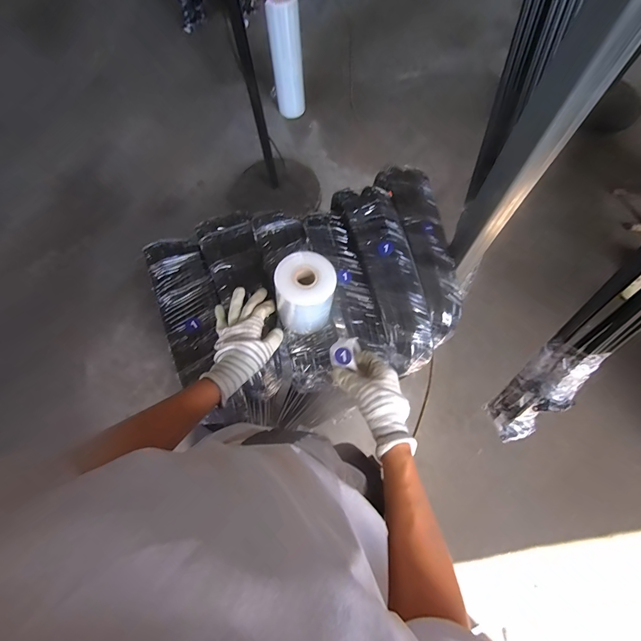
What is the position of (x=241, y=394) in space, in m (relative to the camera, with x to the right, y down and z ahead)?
(-0.119, 0.113, 0.525)

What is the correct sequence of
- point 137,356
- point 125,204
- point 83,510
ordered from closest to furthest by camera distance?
point 83,510 → point 137,356 → point 125,204

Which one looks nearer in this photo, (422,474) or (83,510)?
(83,510)

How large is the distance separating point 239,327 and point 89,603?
35.5cm

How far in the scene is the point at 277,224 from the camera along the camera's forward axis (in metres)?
0.618

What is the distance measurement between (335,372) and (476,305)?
1.256m

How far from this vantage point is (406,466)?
0.376 m

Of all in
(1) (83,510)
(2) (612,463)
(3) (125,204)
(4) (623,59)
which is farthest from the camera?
(3) (125,204)

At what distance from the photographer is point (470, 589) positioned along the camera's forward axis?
1.133 m

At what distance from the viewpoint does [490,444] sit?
125.3cm

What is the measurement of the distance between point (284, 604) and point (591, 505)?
1448 millimetres

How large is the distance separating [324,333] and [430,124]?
1.708 meters

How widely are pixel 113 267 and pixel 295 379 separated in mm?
1345

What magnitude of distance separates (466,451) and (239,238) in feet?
3.671

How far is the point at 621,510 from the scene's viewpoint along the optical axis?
46.04 inches

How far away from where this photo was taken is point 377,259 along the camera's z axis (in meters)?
0.568

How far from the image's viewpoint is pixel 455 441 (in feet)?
4.179

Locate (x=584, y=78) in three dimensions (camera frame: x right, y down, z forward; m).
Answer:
(0.210, -0.192, 0.276)

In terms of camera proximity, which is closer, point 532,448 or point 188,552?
point 188,552

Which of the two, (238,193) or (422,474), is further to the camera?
(238,193)

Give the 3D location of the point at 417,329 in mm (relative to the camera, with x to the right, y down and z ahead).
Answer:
(147, 13, 523)

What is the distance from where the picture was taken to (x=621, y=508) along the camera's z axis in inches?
46.09

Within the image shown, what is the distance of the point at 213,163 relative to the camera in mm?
1724
